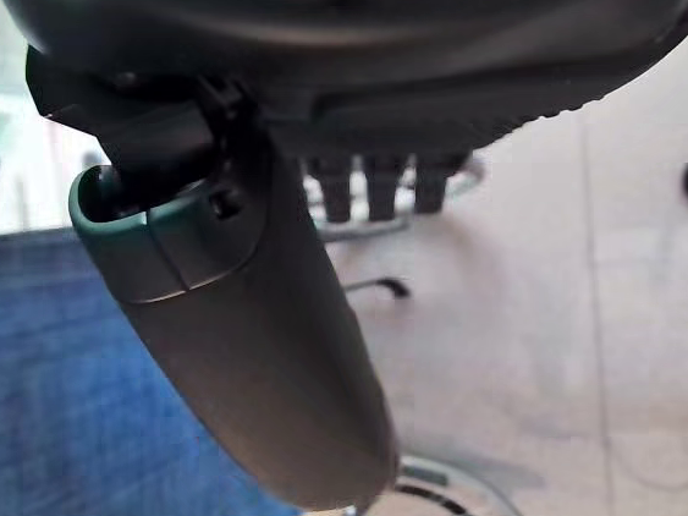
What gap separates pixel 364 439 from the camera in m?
0.084

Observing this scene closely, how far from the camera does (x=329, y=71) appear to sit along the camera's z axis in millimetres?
48

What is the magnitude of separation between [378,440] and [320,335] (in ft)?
0.115

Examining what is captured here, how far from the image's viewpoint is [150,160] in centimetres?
5.5

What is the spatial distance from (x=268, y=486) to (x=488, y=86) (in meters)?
0.089

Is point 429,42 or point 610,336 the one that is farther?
point 610,336

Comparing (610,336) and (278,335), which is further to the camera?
(610,336)

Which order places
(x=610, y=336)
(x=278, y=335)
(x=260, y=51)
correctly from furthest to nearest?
(x=610, y=336)
(x=278, y=335)
(x=260, y=51)

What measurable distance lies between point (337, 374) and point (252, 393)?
17mm

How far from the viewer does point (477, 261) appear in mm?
644

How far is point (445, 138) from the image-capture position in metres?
0.065

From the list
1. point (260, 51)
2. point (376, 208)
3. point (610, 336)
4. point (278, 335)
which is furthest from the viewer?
point (610, 336)

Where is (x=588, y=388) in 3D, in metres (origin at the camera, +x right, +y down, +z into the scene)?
(0.389, 0.208, 0.590)

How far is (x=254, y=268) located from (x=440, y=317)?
65.3 cm

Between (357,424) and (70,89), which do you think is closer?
(70,89)

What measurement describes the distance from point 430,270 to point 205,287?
2.116 ft

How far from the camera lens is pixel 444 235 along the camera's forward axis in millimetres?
666

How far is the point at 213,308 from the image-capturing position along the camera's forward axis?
0.201 feet

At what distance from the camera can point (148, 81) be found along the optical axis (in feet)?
0.166

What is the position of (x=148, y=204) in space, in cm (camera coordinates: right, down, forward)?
(-3.1, -0.8, 5.9)

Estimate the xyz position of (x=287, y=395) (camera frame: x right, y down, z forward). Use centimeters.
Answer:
(-1.1, 2.7, 7.2)

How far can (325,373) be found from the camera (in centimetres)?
7.4

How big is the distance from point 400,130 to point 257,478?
78mm
